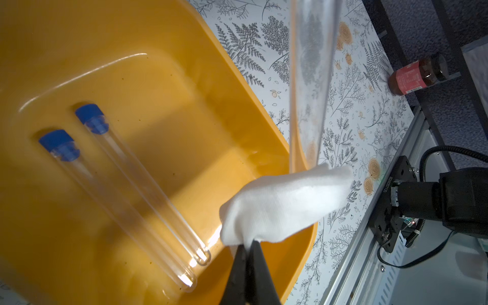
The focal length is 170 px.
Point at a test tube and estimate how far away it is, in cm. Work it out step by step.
Position in the image: (89, 112)
Opposite edges: (83, 105), (206, 264)
Span in pixels = √((206 − 83)² + (264 − 105)²) = 201 px
Real span ≈ 16.2 cm
Depth = focal length × real span ÷ span in pixels = 170 × 16.2 ÷ 201 = 13.7 cm
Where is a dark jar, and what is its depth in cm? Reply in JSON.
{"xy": [424, 72], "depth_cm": 35.3}
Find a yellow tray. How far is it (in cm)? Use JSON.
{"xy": [138, 57], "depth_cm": 16.1}
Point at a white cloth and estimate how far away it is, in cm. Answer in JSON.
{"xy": [278, 204], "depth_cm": 9.1}
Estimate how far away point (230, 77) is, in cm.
14.3
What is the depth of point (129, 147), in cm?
14.9
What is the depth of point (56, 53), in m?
0.12
